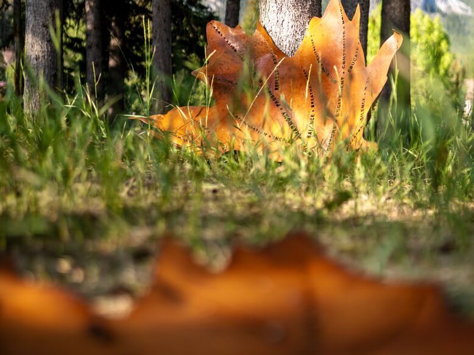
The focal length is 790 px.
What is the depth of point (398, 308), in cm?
331.9
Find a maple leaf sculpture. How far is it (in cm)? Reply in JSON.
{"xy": [284, 87], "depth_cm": 438.6}
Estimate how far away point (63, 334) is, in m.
3.31
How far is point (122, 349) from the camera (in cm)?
331.3
